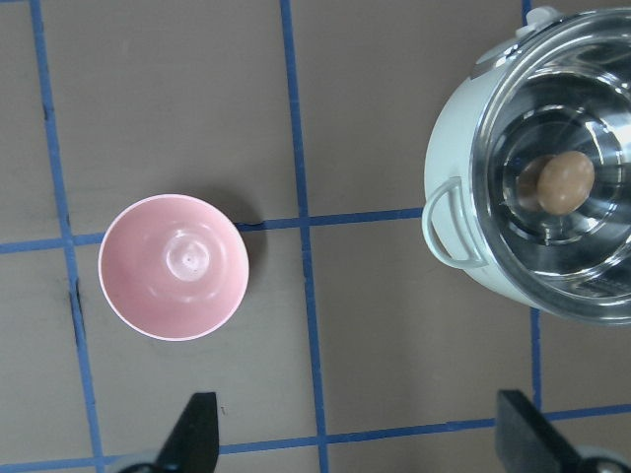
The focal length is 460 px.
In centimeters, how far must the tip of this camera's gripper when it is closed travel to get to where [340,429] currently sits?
36.3

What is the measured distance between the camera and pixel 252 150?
458mm

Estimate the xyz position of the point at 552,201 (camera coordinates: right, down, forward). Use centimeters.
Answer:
(20.8, -3.1, 40.8)

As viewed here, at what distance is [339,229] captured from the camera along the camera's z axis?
470 millimetres

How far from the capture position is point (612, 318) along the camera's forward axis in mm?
370

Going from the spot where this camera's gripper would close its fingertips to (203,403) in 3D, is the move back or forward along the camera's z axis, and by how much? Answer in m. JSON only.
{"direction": "back", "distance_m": 0.024}

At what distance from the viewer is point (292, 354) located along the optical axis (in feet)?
1.58

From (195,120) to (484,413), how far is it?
43.4cm

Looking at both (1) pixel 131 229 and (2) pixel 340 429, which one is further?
(2) pixel 340 429

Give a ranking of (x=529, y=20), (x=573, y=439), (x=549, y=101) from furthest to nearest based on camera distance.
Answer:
(x=573, y=439)
(x=549, y=101)
(x=529, y=20)

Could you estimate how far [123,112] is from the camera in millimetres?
448

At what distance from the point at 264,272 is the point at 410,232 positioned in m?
0.16

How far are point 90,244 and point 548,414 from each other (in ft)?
1.71

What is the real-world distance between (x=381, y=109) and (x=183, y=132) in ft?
0.65

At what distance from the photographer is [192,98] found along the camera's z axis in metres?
0.45

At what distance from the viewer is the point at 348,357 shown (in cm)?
48.3

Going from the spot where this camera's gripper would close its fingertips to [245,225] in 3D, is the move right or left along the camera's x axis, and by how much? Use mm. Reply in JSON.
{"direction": "left", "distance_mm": 87}

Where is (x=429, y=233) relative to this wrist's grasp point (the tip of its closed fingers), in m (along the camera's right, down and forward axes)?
(0.073, -0.061, 0.195)

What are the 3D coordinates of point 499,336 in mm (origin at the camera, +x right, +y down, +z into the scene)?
(193, 108, 489)

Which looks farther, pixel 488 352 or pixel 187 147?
pixel 488 352

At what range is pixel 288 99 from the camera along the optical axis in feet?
1.49

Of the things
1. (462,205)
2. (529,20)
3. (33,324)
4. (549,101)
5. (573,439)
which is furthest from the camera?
(573,439)

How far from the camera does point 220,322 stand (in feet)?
1.37

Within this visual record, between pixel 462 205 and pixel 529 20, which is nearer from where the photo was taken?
pixel 462 205

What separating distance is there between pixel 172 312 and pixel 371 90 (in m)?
0.29

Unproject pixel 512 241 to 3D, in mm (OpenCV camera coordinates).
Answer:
(182, 6, 431)

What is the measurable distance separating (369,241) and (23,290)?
0.36 m
